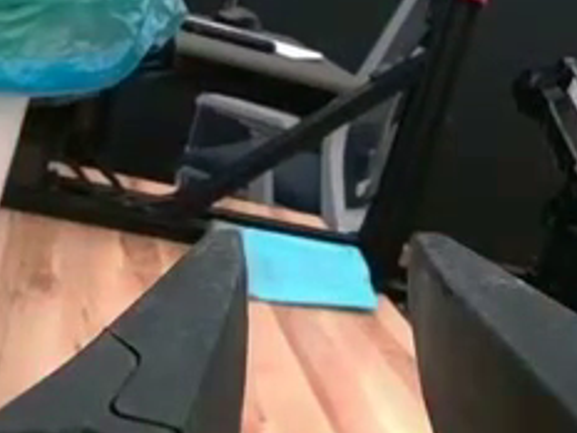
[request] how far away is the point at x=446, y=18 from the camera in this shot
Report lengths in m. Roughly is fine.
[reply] 0.76 m.
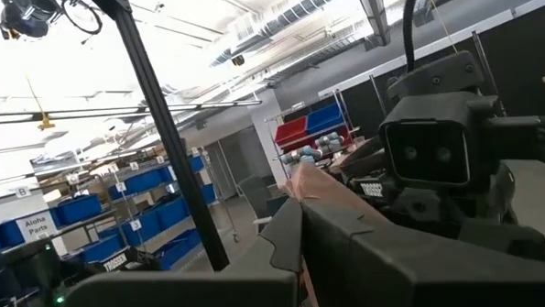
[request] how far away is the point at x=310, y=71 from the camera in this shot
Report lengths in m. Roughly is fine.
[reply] 5.33 m.
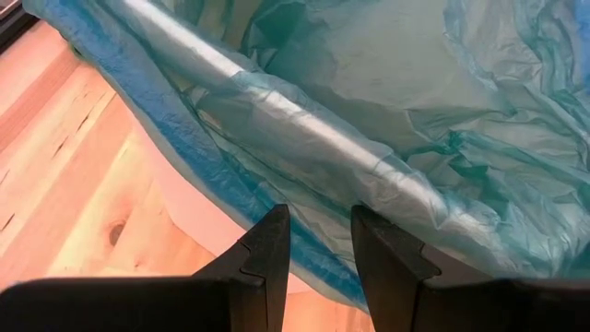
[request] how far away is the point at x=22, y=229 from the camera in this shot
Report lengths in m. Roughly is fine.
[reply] 0.29 m.
